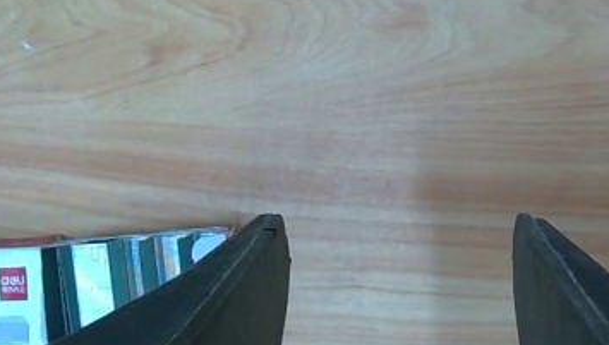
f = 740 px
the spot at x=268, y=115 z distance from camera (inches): 8
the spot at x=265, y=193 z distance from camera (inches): 8
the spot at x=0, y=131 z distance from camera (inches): 10
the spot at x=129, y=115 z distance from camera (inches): 9
